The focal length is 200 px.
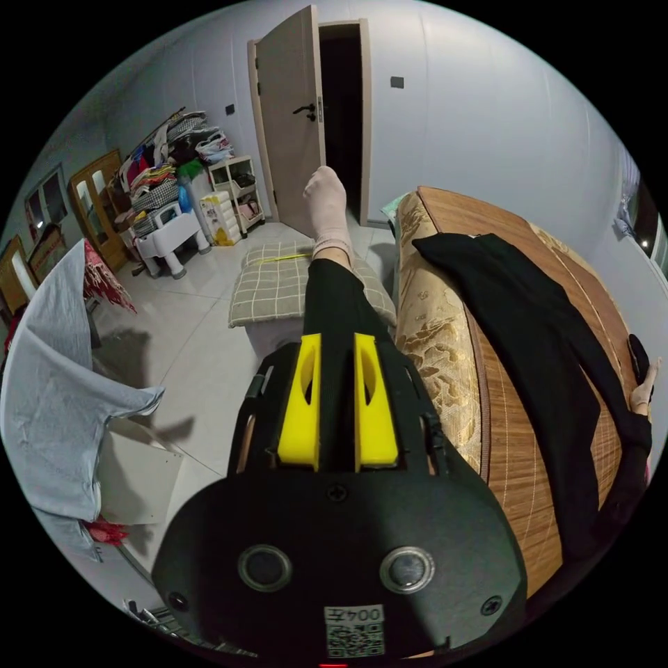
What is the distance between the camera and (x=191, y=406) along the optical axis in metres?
0.90

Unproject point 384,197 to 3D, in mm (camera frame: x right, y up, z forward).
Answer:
(510, 1513, 1739)

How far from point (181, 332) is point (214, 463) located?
3.135 ft

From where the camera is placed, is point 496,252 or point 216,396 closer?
point 496,252

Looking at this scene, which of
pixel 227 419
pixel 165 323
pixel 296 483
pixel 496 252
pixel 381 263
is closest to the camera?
pixel 296 483

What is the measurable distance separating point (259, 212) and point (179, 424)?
7.440 feet

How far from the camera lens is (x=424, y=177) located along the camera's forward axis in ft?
4.67

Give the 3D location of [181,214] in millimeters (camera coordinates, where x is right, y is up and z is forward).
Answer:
(-1489, 1203, 1298)

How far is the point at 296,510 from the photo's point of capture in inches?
1.64

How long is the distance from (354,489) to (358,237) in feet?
7.22

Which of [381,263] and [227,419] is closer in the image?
[227,419]

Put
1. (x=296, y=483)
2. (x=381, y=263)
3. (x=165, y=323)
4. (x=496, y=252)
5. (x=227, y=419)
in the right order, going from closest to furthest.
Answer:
(x=296, y=483), (x=496, y=252), (x=227, y=419), (x=165, y=323), (x=381, y=263)

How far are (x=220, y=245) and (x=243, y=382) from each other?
68.56 inches

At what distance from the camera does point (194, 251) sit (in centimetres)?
181.0

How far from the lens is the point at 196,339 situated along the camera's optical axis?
3.798 feet

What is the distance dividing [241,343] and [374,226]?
192.4cm

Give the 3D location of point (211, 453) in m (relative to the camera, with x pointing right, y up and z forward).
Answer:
(-0.638, -0.576, 0.779)

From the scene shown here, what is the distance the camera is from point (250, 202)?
68.62 inches

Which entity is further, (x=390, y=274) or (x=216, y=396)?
(x=390, y=274)

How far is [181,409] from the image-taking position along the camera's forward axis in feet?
2.90

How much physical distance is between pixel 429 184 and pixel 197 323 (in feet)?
7.97

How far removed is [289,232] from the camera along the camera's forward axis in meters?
1.98

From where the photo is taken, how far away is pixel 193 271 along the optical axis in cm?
160.1
